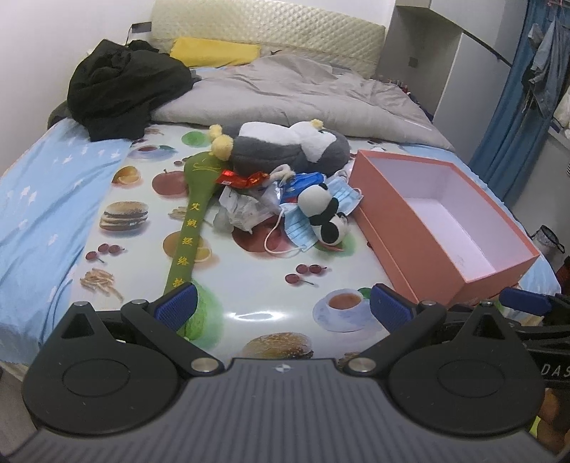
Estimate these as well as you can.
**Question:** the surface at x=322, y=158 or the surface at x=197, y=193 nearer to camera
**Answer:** the surface at x=197, y=193

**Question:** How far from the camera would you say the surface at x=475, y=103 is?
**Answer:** 1705 millimetres

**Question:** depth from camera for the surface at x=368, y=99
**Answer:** 1080 millimetres

